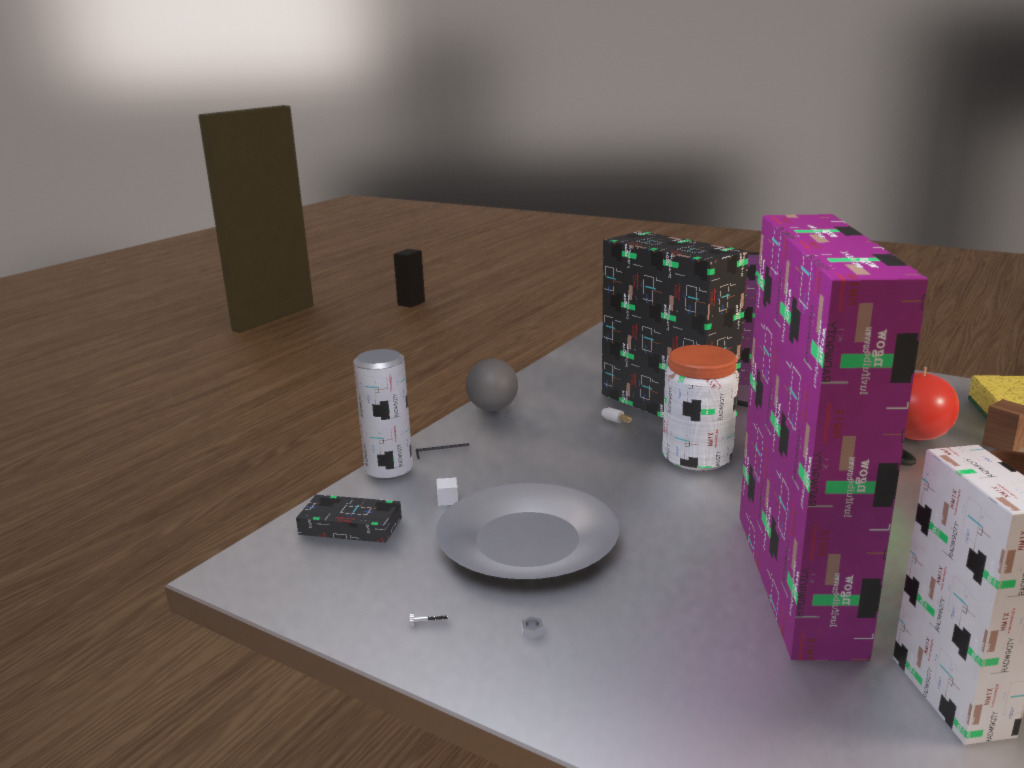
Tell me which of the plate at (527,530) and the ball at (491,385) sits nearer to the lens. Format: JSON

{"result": "plate"}

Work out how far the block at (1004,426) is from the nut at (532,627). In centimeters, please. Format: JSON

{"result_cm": 60.1}

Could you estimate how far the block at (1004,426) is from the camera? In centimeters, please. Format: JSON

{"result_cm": 96.0}

